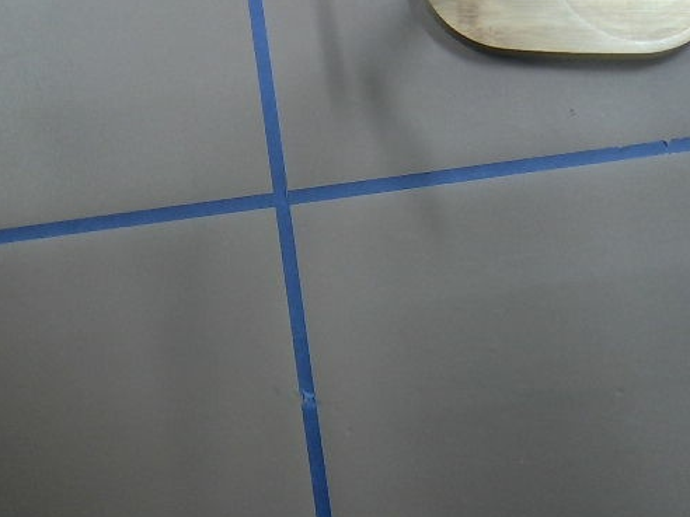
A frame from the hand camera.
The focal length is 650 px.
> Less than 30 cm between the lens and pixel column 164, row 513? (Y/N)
N
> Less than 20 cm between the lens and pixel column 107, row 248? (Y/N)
N
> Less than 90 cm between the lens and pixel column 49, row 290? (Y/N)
Y
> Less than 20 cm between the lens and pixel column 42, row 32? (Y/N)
N
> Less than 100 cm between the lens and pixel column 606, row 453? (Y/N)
Y
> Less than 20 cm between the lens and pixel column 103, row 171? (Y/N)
N
